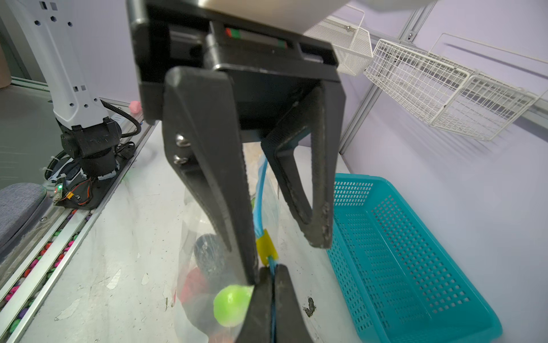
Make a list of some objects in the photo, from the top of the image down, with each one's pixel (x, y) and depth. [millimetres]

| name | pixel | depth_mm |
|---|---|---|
| yellow plastic clip | [266, 248] | 94 |
| teal plastic basket | [398, 284] | 454 |

